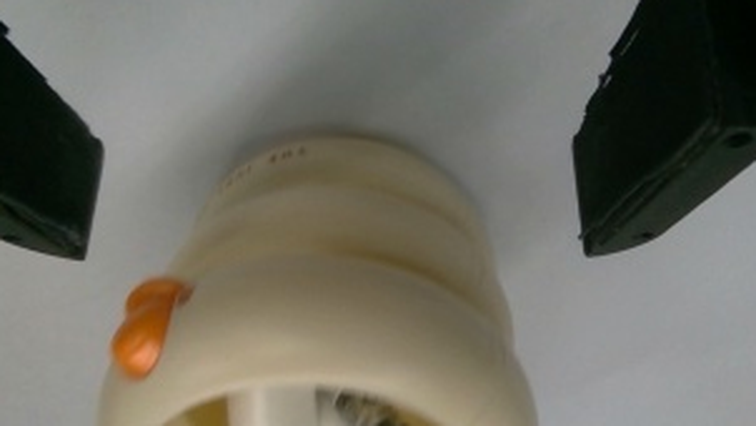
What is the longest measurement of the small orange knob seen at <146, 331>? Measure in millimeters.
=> around 20 mm
